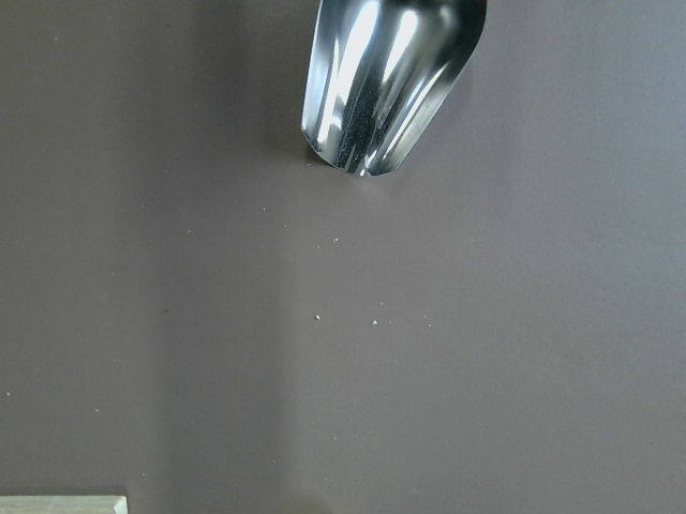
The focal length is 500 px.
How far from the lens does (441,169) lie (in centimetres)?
33.3

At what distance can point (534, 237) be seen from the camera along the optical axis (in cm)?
33.5

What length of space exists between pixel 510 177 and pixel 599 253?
8.0 centimetres

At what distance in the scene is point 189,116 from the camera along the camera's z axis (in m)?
0.335

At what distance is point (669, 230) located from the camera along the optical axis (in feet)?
1.090

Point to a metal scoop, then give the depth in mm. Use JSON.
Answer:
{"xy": [391, 80], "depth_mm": 309}

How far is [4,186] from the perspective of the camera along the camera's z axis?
0.342 meters

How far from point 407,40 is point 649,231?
0.205m

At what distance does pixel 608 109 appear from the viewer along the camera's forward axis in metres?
0.328

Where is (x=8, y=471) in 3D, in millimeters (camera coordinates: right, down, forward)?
(-244, 157, 358)

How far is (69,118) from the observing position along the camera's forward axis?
0.338 metres

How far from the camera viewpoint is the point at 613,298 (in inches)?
13.25

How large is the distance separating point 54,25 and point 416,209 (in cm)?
27.5

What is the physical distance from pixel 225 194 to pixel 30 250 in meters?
0.143

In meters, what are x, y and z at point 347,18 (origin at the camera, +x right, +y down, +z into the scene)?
(0.002, -0.145, 0.303)
